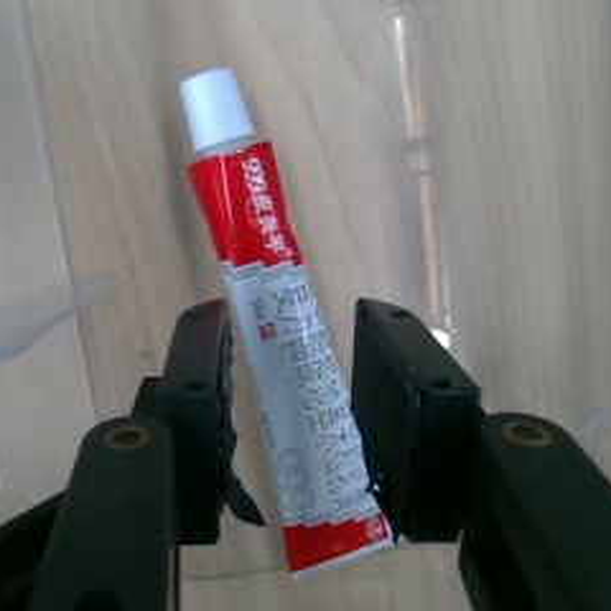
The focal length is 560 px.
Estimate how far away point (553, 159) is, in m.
0.150
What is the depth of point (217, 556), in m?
0.163
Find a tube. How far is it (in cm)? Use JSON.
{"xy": [334, 525], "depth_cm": 15.0}
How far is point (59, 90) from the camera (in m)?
0.140
